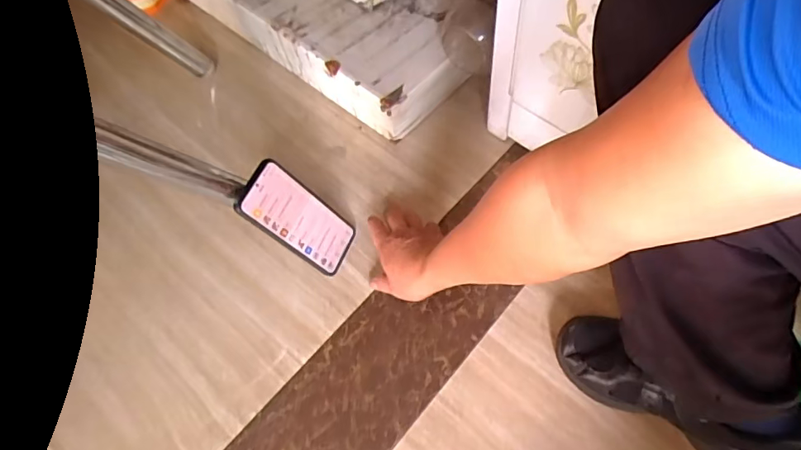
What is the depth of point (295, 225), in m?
0.610
